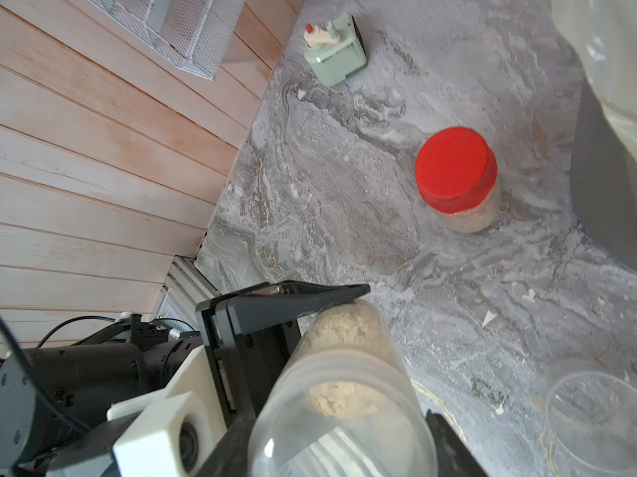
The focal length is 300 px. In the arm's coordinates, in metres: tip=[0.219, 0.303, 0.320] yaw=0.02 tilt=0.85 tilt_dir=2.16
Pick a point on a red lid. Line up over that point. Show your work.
Red lid: pixel (457, 165)
Spot straight below the gripper: (345, 431)
Offset right in the picture ≈ 0.012 m
Offset up in the picture ≈ 0.165 m
Picture right, in the arm's axes = (cos(yaw), sin(yaw)) = (cos(0.02), sin(0.02)) = (1.000, 0.020)
Picture up, in the arm's axes = (-sin(yaw), cos(yaw)) = (-0.020, 1.000)
Move = offset right · picture right + offset up · picture up = 0.012 · (1.000, 0.020) + 0.165 · (-0.020, 1.000) = (0.009, 0.165) m
Target = tip + move = (0.219, 0.303) + (0.009, 0.165) = (0.228, 0.468) m
Distance to move = √(0.009² + 0.165²) = 0.165 m
Lined up to begin with (within 0.02 m)? 0.165 ≥ 0.02, so no
